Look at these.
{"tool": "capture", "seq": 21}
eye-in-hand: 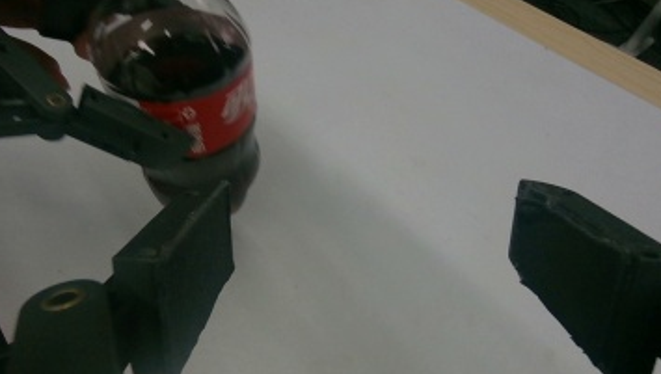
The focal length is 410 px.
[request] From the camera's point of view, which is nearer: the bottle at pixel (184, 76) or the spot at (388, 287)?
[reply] The bottle at pixel (184, 76).
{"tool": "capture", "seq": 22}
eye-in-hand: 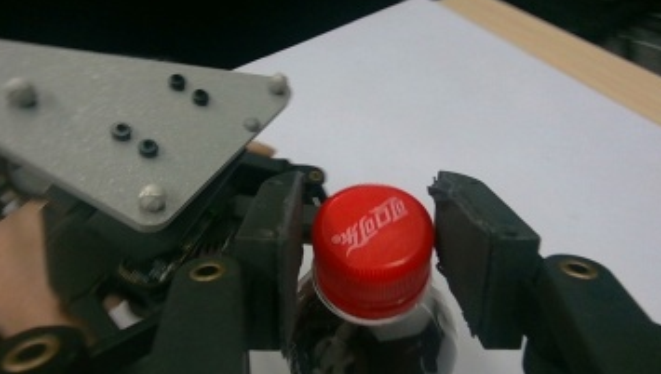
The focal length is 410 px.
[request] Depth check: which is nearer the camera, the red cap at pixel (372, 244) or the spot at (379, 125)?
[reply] The red cap at pixel (372, 244).
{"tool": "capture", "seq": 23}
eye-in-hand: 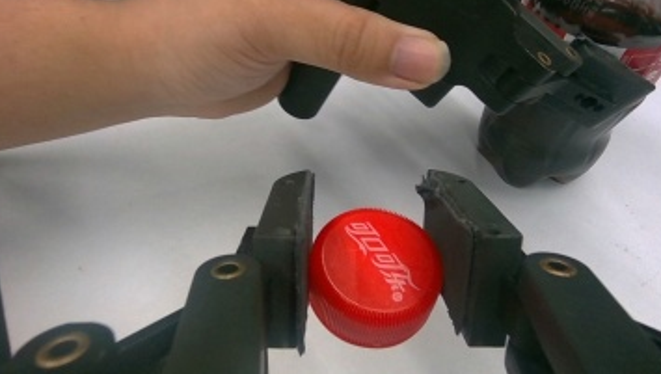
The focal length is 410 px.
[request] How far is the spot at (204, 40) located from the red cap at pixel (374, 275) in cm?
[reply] 9.6 centimeters.
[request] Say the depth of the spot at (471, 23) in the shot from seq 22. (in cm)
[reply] 50.4 centimeters.
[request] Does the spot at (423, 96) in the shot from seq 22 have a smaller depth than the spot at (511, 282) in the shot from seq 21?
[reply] No.
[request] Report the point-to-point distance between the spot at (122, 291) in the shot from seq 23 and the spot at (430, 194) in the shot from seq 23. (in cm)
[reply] 16.7 centimeters.
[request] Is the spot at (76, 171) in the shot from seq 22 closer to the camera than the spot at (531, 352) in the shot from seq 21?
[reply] Yes.
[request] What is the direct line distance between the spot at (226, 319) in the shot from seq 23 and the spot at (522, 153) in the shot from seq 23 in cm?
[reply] 17.6 centimeters.
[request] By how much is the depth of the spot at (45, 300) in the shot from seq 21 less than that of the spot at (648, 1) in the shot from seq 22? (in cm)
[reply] 135.9 centimeters.
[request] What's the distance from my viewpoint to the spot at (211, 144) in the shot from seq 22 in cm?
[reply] 10.2 centimeters.
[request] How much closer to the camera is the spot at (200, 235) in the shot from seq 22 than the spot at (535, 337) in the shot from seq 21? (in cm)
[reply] 9.7 centimeters.
